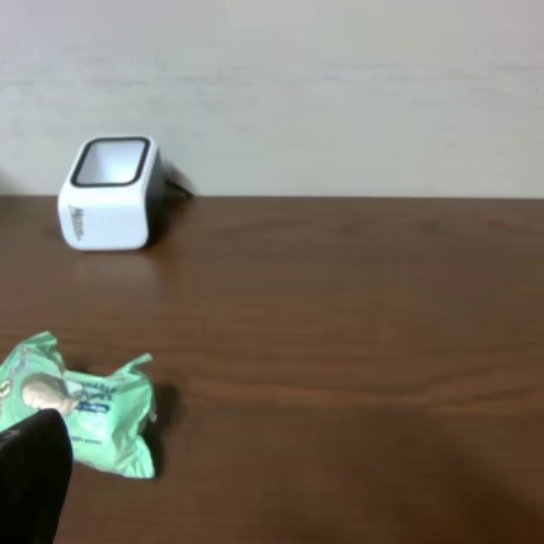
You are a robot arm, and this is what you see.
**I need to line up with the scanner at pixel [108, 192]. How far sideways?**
19.9 centimetres left

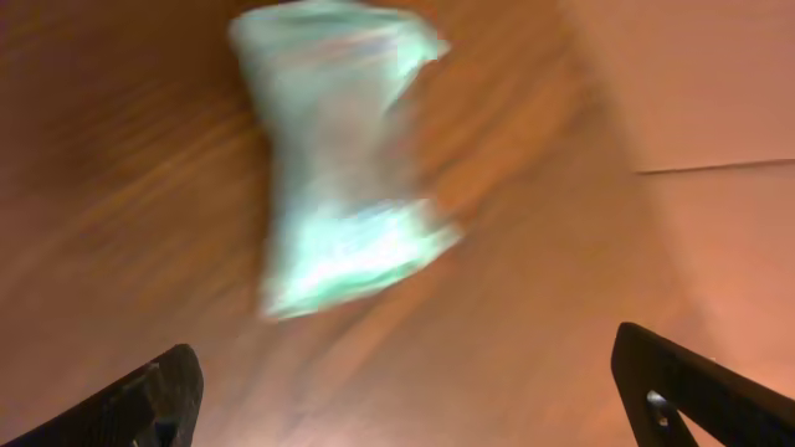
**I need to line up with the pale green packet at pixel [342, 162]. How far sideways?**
2.5 centimetres left

